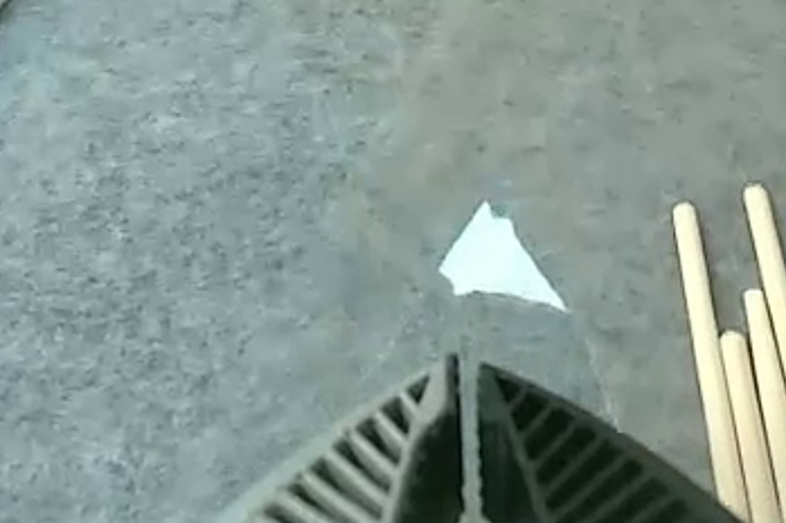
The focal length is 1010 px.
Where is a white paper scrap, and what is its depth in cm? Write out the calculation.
Pixel: (494, 258)
Edge pixels: (464, 294), (528, 253)
Apparent size = √((528 - 464)² + (294 - 253)²) = 76 px
True size ≈ 1.9 cm
Depth = focal length · true size / apparent size = 1010 · 1.9 / 76 = 25.2 cm
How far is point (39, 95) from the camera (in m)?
0.32
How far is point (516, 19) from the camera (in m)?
0.30
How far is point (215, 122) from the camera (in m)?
0.29
